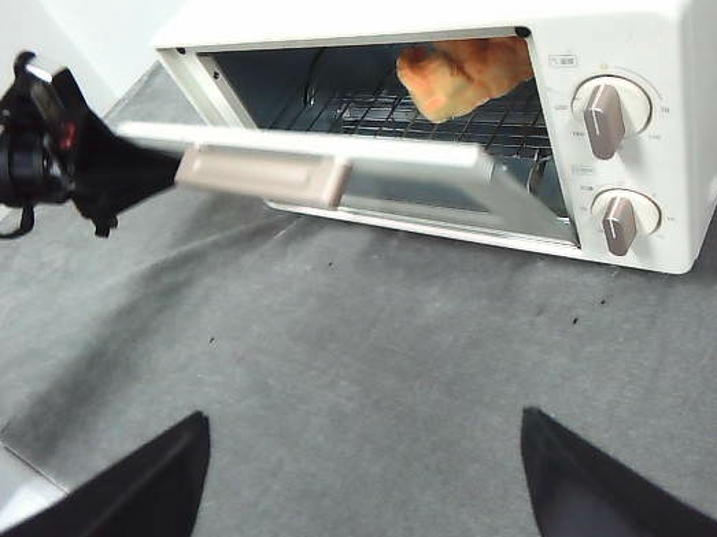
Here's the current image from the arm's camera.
Question: distance the spot at 3,514 and the spot at 355,360
Report lengths in inches. Roughly is fine. Don't use digits.
Answer: thirteen inches

Question: Which has the larger distance to the camera, the spot at 355,360 or the spot at 23,276?
Answer: the spot at 23,276

Question: Which of the spot at 495,519 and the spot at 135,456 is the camera farther from?
Answer: the spot at 495,519

Question: How far does the spot at 135,456 sit from the spot at 495,519? Report lengths in inches. Roughly is fine. Don't use digits.
Answer: twelve inches

Question: what's the real distance the spot at 44,377 to the spot at 23,276
Report lengths in inches. Roughly is fine. Don't use digits.
Answer: seven inches

Question: Would the spot at 3,514 be farther from the viewpoint than the spot at 485,476? Return a boolean.
Answer: true

Question: distance camera the spot at 44,377
Report lengths in inches. Roughly is fine. Don't use digits.
Answer: twenty-three inches

